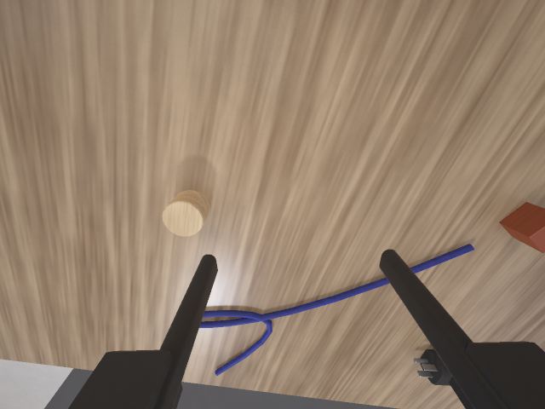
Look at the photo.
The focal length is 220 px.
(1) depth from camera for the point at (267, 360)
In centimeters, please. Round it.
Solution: 27 cm, roughly.
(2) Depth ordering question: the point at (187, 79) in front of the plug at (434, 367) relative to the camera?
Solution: Yes
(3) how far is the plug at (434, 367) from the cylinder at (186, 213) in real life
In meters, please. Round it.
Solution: roughly 0.33 m
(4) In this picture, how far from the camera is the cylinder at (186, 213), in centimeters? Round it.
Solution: 16 cm from the camera.
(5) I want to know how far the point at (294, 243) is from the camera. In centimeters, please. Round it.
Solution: Somewhere near 20 cm.
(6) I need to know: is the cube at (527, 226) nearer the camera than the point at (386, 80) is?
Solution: No
